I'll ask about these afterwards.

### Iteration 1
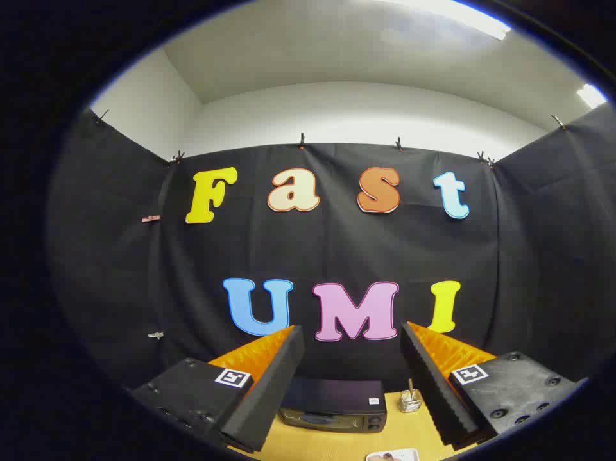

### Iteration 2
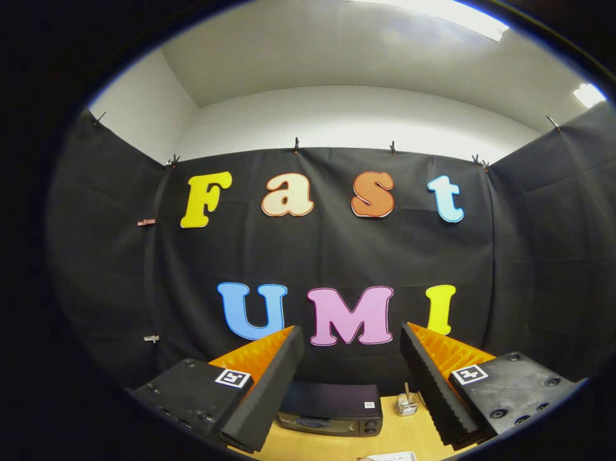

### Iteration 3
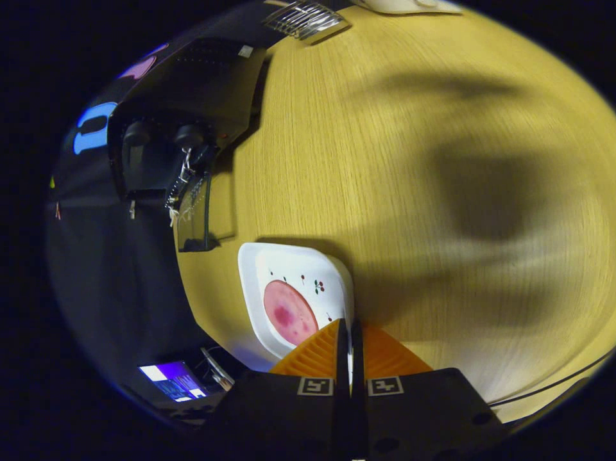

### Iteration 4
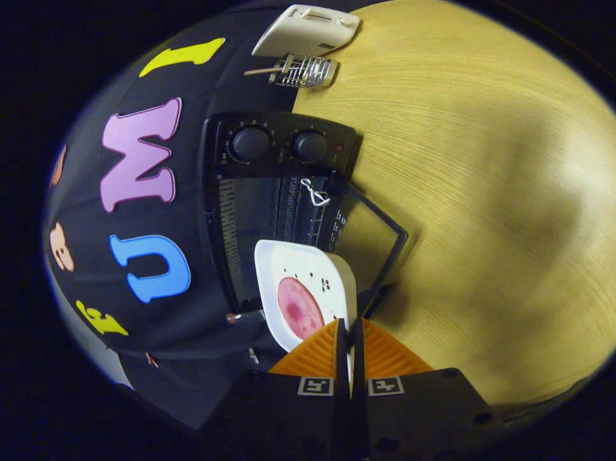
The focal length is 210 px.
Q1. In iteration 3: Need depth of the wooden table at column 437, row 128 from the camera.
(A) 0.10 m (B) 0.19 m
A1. (A) 0.10 m

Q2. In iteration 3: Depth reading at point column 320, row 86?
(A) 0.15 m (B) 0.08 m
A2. (A) 0.15 m

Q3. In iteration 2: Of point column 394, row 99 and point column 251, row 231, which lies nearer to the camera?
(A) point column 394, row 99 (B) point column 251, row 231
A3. (B) point column 251, row 231

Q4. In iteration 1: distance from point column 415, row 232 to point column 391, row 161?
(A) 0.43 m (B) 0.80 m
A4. (A) 0.43 m

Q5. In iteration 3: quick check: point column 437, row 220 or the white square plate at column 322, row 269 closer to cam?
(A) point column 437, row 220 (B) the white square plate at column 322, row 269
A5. (A) point column 437, row 220

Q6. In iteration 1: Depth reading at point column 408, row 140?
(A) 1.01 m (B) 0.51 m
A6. (A) 1.01 m

